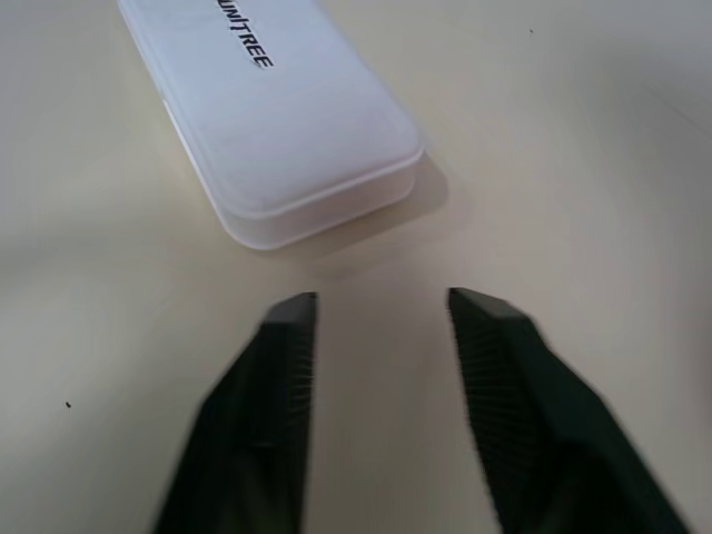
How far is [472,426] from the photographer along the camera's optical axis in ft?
0.28

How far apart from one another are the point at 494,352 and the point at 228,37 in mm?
173

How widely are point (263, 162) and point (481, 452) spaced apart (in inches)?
4.35

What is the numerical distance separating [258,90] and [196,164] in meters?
0.04

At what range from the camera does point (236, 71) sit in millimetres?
172

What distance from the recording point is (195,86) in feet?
0.54

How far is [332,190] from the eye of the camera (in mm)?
148

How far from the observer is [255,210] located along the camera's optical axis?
0.464ft

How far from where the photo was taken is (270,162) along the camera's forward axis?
0.485ft

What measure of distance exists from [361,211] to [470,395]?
0.09 m

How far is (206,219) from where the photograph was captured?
16.1 centimetres

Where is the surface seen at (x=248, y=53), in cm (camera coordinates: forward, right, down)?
(17.8, -4.1, -8.7)

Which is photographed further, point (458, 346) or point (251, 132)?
point (251, 132)

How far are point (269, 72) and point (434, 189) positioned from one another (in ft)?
0.27

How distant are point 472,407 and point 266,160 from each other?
10.4cm

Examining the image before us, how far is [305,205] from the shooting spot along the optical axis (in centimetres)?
14.6

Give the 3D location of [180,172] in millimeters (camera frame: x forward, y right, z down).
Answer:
(173, -67, -37)

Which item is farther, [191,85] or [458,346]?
[191,85]

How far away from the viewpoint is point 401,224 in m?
0.17

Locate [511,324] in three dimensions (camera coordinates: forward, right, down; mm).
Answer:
(74, 28, 10)
